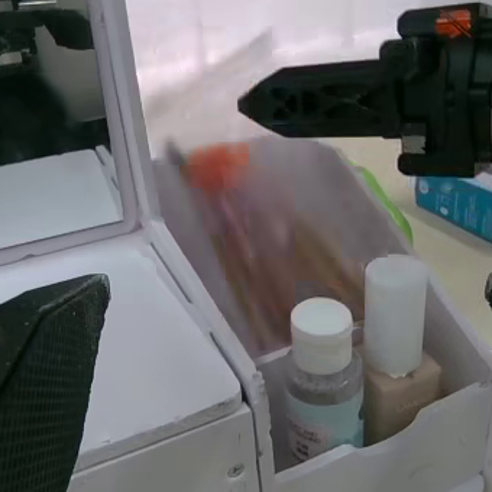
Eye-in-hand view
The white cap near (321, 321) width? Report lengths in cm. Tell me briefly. Roughly 2.2 centimeters.
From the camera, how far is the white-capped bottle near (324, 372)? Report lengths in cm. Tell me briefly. 21.3 centimeters or so.
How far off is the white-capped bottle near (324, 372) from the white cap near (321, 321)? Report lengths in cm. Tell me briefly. Close to 1.9 centimeters.
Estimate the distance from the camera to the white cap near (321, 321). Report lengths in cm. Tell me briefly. Depth: 21.3 centimeters.
